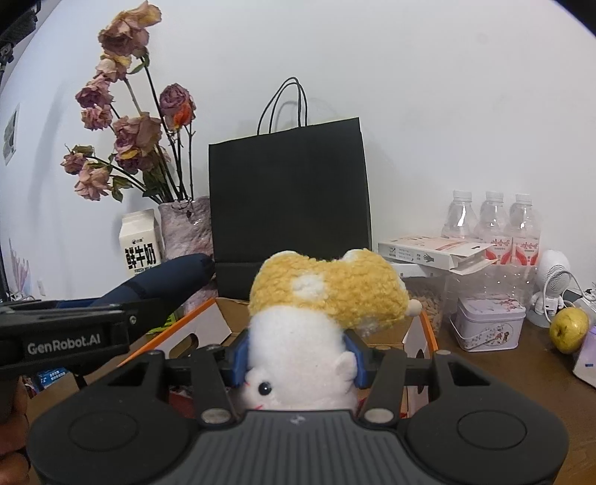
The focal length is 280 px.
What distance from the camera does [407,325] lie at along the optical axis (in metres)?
0.369

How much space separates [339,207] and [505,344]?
320mm

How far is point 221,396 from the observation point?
64 mm

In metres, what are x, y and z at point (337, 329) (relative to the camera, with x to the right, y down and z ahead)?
(0.018, 0.029, 0.130)

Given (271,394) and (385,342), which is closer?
(271,394)

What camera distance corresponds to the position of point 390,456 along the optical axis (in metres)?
0.043

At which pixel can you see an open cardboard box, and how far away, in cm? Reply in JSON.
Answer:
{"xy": [209, 328], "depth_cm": 41.2}

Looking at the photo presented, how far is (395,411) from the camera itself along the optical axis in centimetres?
5.7

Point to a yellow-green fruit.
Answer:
[568,330]

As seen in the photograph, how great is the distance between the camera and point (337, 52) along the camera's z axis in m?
0.390

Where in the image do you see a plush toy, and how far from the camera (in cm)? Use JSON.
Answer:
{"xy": [317, 310], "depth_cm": 13.4}

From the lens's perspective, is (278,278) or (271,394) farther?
(278,278)

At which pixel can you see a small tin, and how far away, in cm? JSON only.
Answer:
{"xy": [490, 323], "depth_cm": 31.5}

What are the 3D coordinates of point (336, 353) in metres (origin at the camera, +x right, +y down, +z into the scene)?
(0.016, 0.036, 0.114)

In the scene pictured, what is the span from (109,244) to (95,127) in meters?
0.413

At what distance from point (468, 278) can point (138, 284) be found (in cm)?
44.3

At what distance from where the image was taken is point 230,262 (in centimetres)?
44.2

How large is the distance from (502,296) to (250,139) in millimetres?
463

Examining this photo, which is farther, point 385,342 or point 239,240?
point 239,240

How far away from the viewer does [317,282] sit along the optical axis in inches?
5.58

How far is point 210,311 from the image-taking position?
427mm
